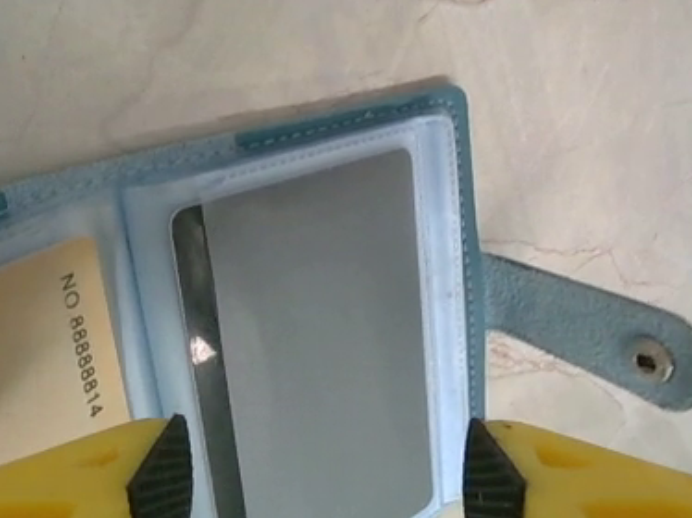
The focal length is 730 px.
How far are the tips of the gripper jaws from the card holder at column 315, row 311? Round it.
Close to 5 centimeters.
